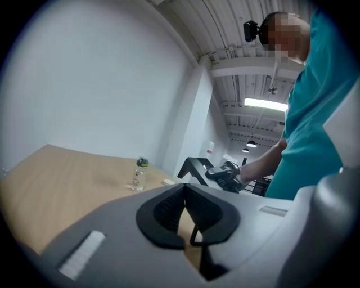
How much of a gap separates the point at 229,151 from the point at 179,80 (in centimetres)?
457.8

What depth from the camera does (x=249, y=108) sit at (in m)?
2.281

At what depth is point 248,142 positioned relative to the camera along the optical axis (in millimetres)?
3284

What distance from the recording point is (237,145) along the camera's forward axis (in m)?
4.290

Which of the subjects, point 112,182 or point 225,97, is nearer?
point 112,182

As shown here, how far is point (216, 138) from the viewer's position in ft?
9.630

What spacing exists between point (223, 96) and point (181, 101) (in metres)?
1.888

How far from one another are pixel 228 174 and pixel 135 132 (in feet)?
2.809

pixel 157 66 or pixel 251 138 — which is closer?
pixel 157 66

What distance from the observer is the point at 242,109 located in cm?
241.6

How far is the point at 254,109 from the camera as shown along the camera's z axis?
219.6cm

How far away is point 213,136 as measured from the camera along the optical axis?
8.885 feet

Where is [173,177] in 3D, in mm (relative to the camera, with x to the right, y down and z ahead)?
(-108, 437, 1068)

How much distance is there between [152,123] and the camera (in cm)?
93.2

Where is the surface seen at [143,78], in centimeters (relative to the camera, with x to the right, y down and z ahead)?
(-39.2, -67.2, 70.6)

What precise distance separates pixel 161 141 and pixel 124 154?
1.583ft
